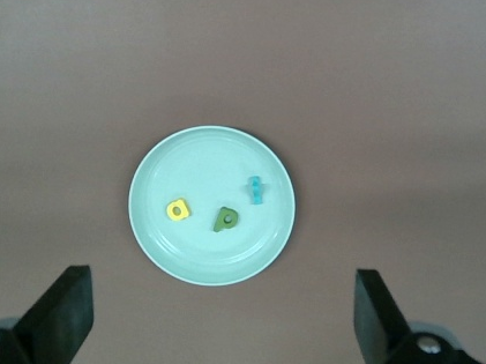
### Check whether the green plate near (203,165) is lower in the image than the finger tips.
No.

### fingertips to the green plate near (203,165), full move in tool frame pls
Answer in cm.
Left 5.0 cm, down 4.5 cm, forward 37.9 cm.

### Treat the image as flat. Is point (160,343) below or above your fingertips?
Below.

